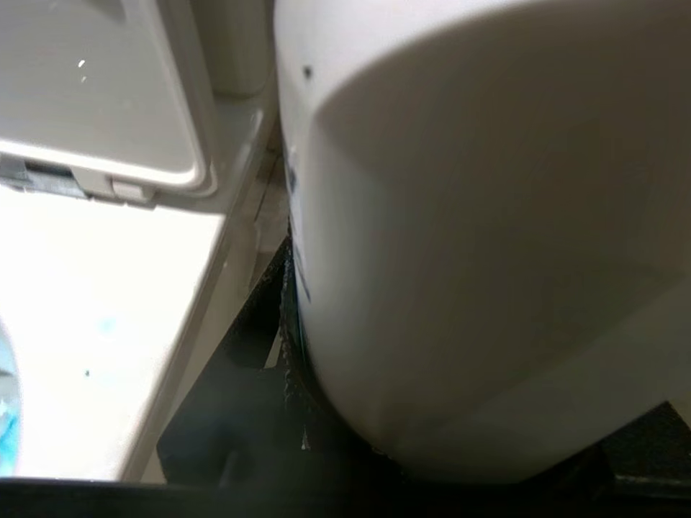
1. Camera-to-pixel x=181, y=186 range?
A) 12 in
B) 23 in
A) 12 in
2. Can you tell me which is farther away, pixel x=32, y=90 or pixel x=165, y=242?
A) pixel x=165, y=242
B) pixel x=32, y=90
A) pixel x=165, y=242
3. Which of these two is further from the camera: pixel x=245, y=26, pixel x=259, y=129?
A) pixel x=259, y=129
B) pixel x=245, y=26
A) pixel x=259, y=129
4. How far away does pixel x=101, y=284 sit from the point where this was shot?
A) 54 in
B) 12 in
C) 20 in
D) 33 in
B) 12 in
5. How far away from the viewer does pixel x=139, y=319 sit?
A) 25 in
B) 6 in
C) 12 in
C) 12 in
